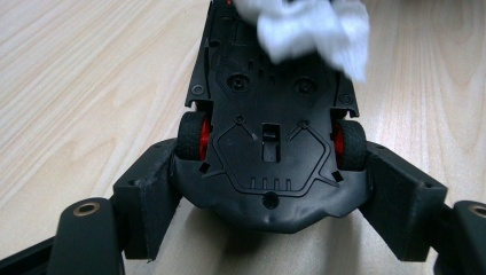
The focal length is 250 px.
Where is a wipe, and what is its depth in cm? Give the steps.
Pixel: (303, 25)
Edge pixels: (259, 40), (367, 40)
Size in pixels = 367 - 259 = 108 px
Physical size ~ 3.6 cm
Distance from the camera = focal length * physical size / size in pixels = 250 * 3.6 / 108 = 8.3 cm
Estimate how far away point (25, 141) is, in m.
0.137
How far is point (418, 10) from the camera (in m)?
0.171
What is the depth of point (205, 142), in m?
0.083
